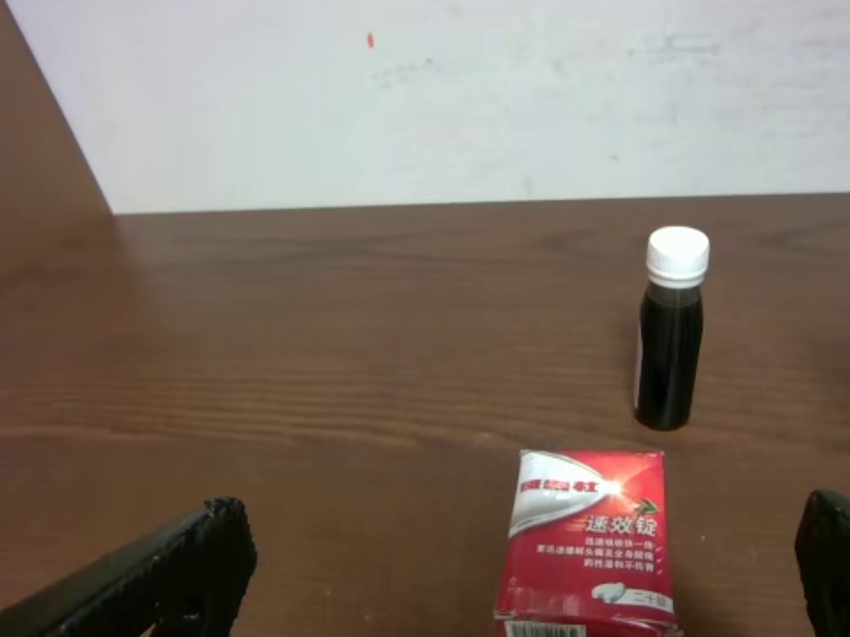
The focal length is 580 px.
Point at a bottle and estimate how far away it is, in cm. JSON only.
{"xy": [670, 338], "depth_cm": 29.8}
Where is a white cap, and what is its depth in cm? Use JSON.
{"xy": [677, 245], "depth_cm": 27.4}
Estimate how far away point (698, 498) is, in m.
0.291
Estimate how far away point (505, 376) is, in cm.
37.7
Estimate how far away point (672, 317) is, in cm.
29.1
